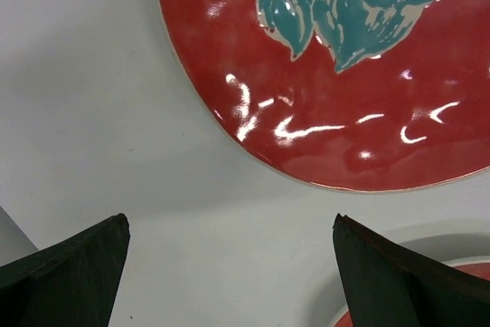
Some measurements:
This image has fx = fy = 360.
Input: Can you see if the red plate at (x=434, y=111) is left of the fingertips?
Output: No
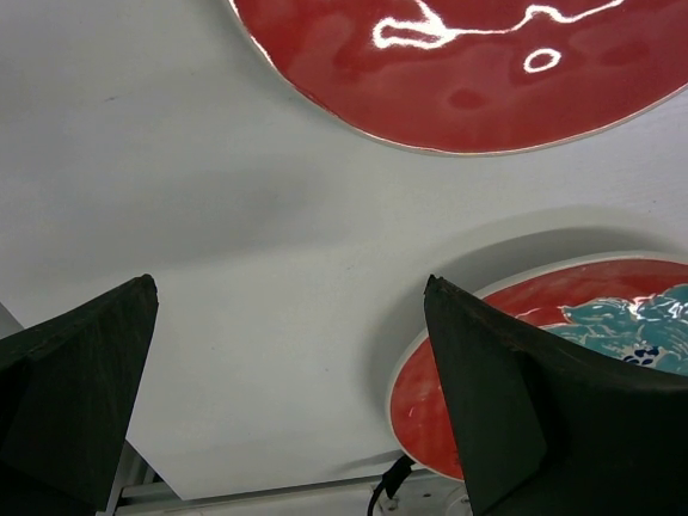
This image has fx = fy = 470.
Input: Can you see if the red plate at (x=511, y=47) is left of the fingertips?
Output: No
